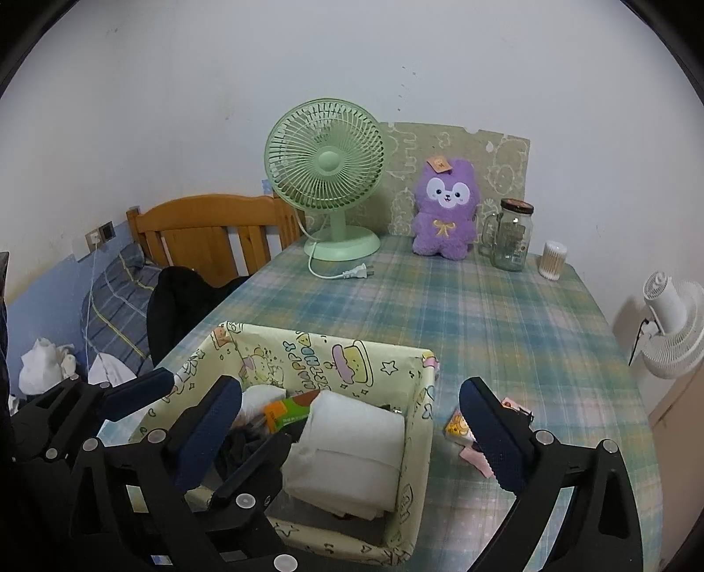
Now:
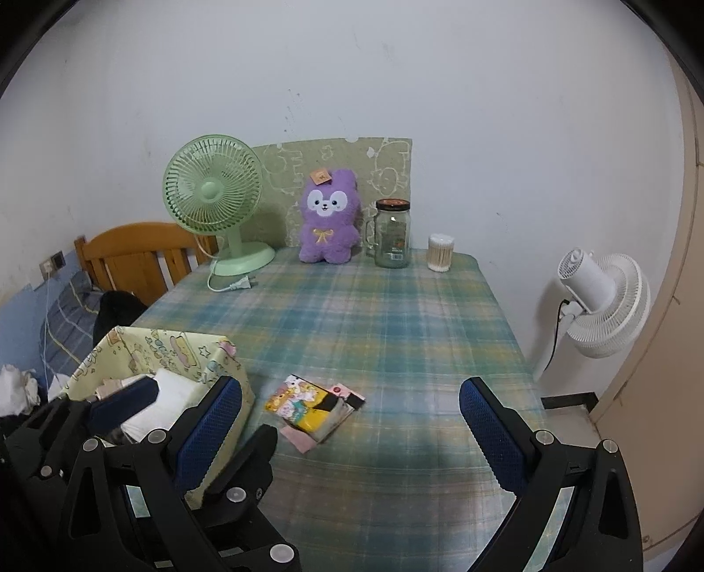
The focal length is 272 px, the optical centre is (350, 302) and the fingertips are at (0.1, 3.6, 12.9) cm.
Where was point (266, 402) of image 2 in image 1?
[449, 423]
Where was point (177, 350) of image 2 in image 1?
[340, 362]
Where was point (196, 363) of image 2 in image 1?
[366, 380]
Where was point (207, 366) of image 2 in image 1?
[422, 392]
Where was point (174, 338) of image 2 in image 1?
[342, 347]
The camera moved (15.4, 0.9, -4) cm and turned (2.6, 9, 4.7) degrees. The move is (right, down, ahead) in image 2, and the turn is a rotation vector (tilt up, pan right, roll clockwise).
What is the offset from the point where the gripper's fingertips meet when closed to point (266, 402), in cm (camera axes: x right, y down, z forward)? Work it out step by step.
In image 1: (449, 423)
Lens distortion: too large to triangulate
Depth by eye ≈ 26.8 cm
Right of the camera ≈ -8.9 cm
Down from the camera ≈ 10.7 cm
Offset = (right, down, depth) - fingertips = (-8.9, 10.7, 26.8) - (0.1, 3.6, 12.9) = (-9.0, 7.1, 13.9) cm
If I closed now, would that point be between the fingertips? no
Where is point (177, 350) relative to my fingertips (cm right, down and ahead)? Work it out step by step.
In image 1: (340, 362)
Lens distortion: too large to triangulate
Depth by eye ≈ 25.5 cm
Right of the camera ≈ -19.2 cm
Down from the camera ≈ 5.3 cm
Offset = (right, down, depth) - fingertips = (-19.2, 5.3, 25.5) - (0.1, 3.6, 12.9) = (-19.3, 1.7, 12.6) cm
If I closed now, would that point be between the fingertips? no
